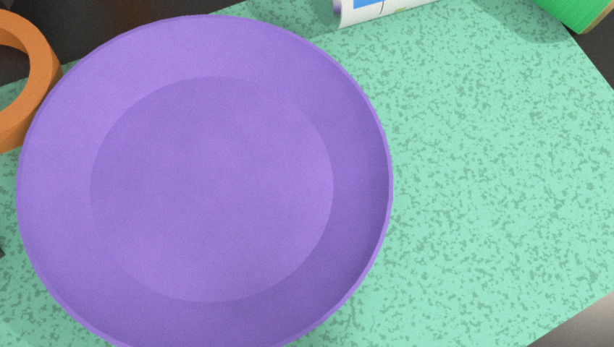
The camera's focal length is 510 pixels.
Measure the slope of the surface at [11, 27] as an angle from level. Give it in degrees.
0
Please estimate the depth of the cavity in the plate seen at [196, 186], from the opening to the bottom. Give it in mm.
25
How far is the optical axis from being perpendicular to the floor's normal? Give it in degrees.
69
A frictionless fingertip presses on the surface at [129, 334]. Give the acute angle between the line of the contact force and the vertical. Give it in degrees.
42
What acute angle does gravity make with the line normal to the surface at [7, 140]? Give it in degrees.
90
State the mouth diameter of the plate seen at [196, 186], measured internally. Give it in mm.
233
